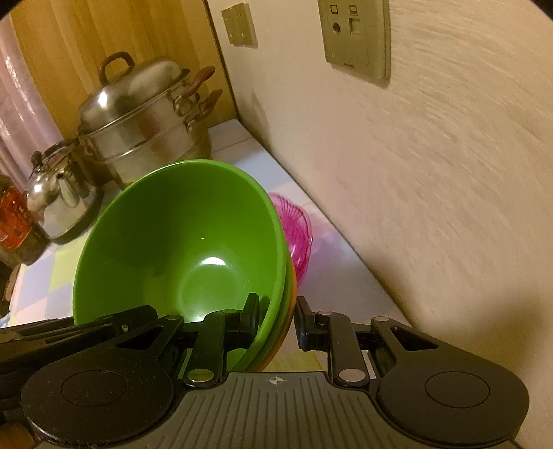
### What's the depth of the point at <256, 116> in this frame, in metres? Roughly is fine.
About 0.58 metres

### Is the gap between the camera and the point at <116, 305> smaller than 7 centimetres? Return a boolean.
False

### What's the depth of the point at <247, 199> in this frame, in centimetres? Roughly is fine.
About 14 centimetres

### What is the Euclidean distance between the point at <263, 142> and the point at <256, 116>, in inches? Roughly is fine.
About 3 inches

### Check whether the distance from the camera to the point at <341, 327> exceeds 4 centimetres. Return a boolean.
True

